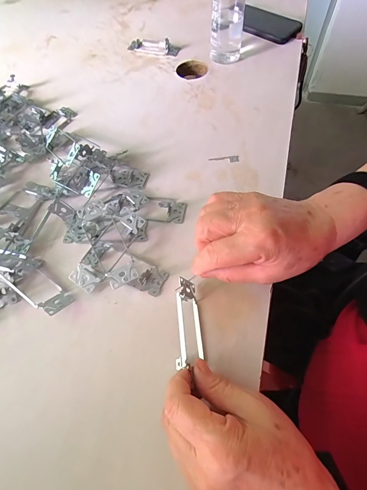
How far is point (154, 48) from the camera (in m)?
0.559
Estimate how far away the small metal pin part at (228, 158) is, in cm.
41.6
